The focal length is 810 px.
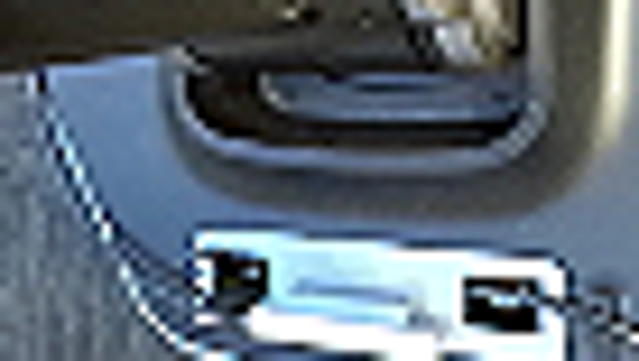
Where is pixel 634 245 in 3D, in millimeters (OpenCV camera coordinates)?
(157, 32, 392)

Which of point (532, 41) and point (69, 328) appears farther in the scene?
point (69, 328)

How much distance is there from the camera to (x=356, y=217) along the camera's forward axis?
0.444 m

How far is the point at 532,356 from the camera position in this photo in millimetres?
412

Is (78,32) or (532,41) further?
(532,41)

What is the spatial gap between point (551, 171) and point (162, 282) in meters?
0.258

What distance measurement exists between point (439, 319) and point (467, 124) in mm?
105

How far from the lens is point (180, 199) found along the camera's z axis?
19.75 inches

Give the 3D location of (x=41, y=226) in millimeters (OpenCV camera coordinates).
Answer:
(-332, 55, 1004)

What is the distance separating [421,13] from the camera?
31.6 centimetres

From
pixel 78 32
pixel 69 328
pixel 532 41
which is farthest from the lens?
pixel 69 328

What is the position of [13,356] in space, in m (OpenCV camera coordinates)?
(-0.390, 0.225, 1.080)

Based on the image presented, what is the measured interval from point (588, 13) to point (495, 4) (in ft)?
0.195

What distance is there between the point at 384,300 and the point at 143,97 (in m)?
0.203

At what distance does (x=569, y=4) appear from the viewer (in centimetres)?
37.1

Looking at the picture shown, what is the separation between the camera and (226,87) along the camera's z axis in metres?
0.493

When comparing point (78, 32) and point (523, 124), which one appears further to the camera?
point (523, 124)

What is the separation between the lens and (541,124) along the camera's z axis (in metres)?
0.382

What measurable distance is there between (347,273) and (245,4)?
23.5 centimetres

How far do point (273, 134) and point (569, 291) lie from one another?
184 mm

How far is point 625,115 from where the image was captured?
38.3 centimetres

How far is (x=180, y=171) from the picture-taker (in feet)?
1.631

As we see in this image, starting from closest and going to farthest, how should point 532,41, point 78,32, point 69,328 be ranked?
point 78,32 < point 532,41 < point 69,328
